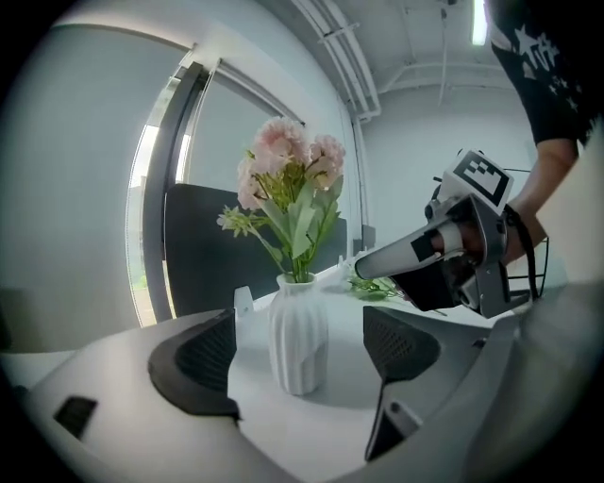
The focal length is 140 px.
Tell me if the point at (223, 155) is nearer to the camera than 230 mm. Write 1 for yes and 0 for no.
0
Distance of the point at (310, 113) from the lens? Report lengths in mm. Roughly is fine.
781
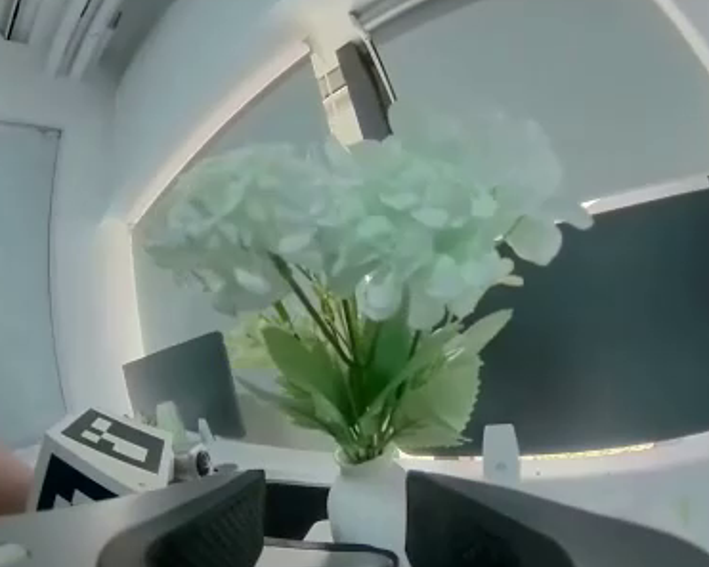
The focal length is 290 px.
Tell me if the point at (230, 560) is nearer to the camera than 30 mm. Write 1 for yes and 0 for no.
0
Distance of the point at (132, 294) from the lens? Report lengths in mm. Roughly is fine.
1215
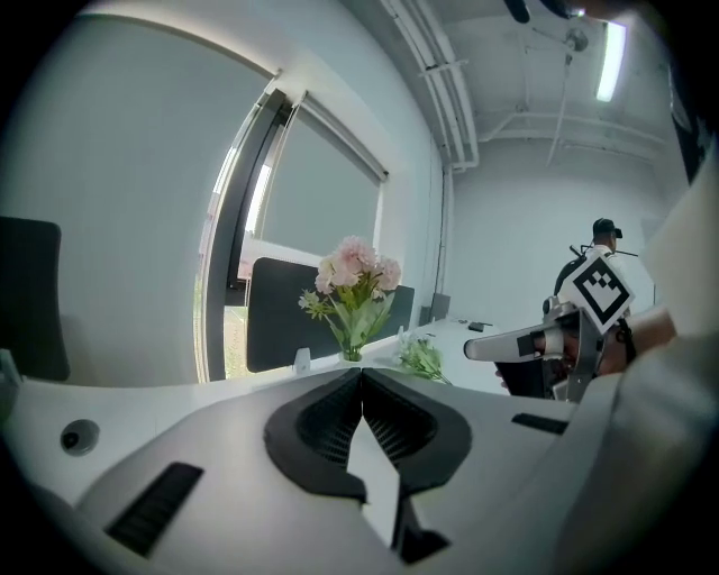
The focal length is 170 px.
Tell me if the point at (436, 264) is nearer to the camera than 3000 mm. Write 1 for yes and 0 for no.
1
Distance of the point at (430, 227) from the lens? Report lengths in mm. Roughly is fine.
1397
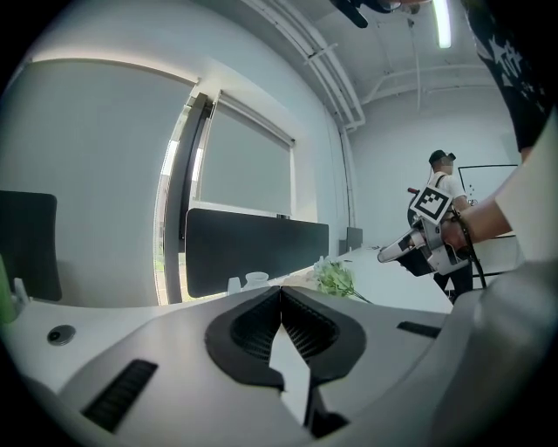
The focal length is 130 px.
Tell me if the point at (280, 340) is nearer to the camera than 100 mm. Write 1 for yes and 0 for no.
0
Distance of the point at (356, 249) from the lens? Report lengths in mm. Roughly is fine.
1375
